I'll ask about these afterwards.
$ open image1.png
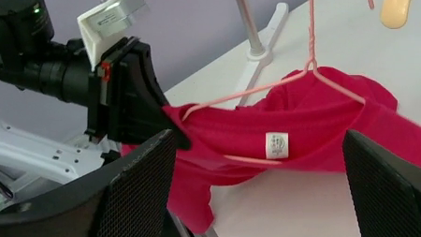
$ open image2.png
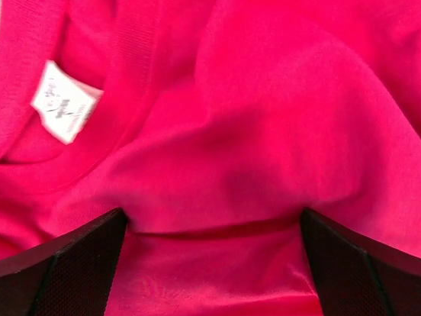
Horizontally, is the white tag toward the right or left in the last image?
left
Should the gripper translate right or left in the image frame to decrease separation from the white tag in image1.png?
right
